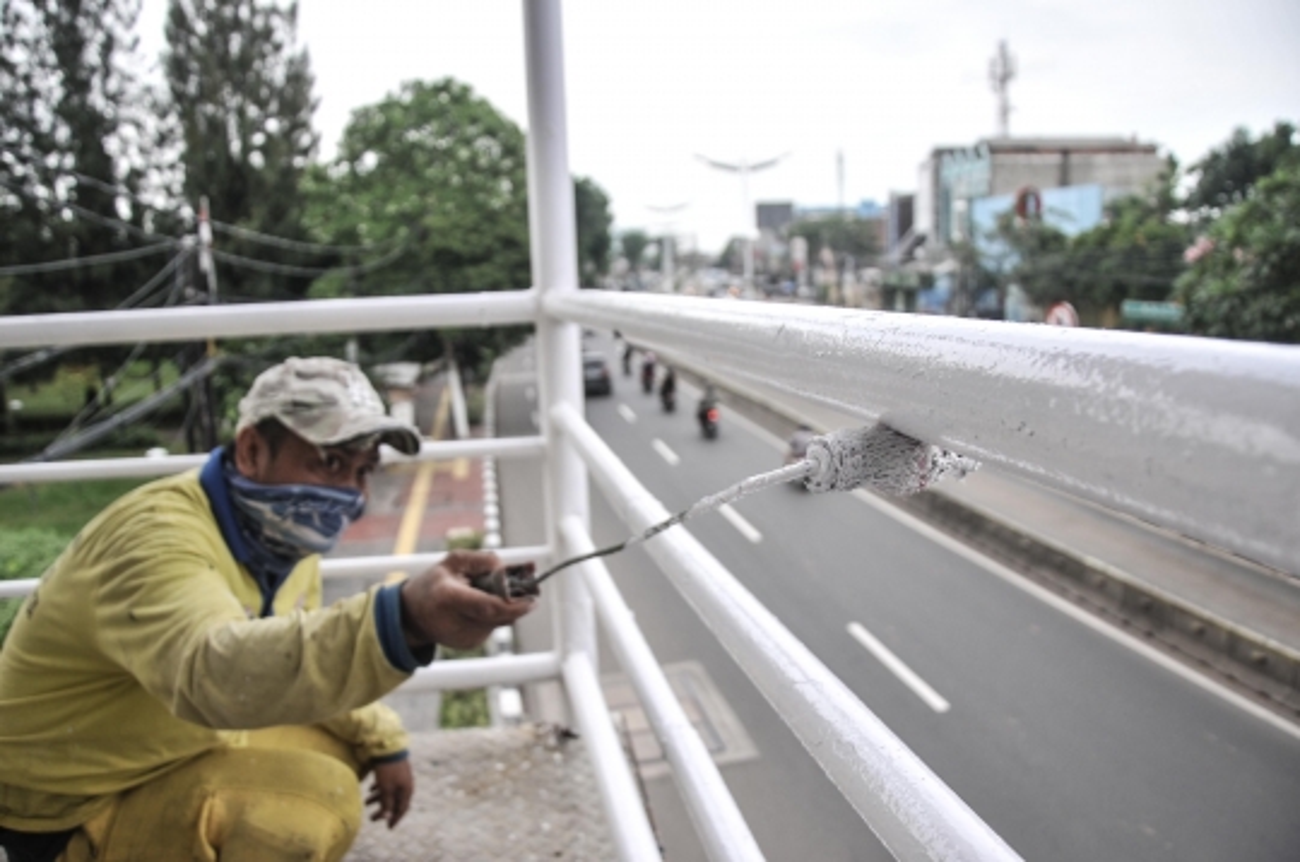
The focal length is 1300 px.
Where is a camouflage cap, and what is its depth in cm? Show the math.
Pixel: (323, 405)
Edges: (253, 386), (417, 432)
Apparent span = √((417 − 253)² + (432 − 386)²) = 170 px
Actual span ≈ 18.7 cm
Distance from the camera = focal length × actual span ÷ apparent span = 1300 × 18.7 ÷ 170 = 143.0 cm
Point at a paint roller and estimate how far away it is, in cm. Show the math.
Pixel: (817, 473)
Edges: (475, 583), (976, 463)
Apparent span = √((976 − 475)² + (583 − 463)²) = 515 px
Actual span ≈ 38.8 cm
Distance from the camera = focal length × actual span ÷ apparent span = 1300 × 38.8 ÷ 515 = 97.9 cm
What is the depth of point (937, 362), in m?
0.93
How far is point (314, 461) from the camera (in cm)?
144.6
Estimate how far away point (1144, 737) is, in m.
1.19
